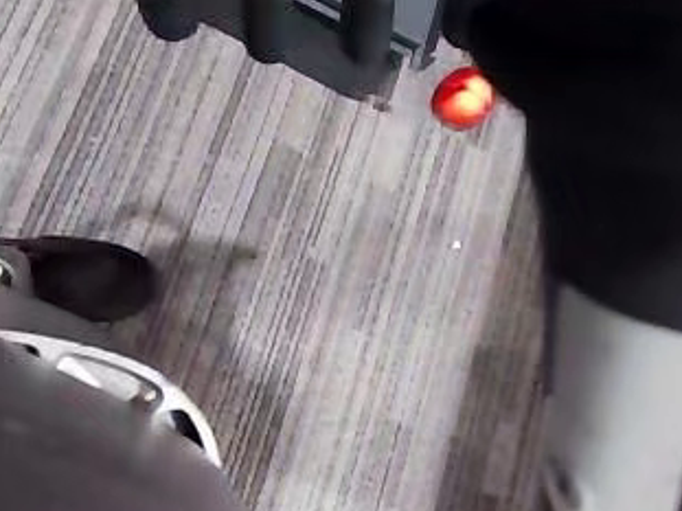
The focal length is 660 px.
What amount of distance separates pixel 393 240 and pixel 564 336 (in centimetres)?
56.1

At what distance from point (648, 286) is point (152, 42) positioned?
573 millimetres

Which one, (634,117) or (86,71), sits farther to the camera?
(86,71)

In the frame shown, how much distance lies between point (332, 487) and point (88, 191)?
0.333 m

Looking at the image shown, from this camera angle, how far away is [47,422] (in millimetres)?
131

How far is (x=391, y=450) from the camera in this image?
633mm

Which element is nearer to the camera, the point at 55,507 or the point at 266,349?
the point at 55,507

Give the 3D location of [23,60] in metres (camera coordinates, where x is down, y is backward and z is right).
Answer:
(-0.160, -0.541, -0.260)

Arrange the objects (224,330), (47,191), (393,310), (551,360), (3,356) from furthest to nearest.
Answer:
(393,310) → (224,330) → (47,191) → (3,356) → (551,360)

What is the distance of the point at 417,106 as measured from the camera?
2.199ft

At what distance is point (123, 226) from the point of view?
562 mm

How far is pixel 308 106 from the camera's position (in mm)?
627

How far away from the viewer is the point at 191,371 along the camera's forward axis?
57.5 cm

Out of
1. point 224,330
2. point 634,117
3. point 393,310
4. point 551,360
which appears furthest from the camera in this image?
point 393,310

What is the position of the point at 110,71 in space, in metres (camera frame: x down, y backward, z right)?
(-0.158, -0.564, -0.196)

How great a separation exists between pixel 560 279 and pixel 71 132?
0.539 metres

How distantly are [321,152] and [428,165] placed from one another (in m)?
0.115

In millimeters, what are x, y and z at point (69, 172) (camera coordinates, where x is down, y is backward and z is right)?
(-69, -549, -223)

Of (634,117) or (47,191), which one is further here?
(47,191)

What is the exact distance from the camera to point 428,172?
2.194 ft

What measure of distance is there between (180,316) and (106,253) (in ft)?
0.269

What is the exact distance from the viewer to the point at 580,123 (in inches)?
2.67

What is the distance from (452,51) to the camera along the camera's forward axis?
0.689 m
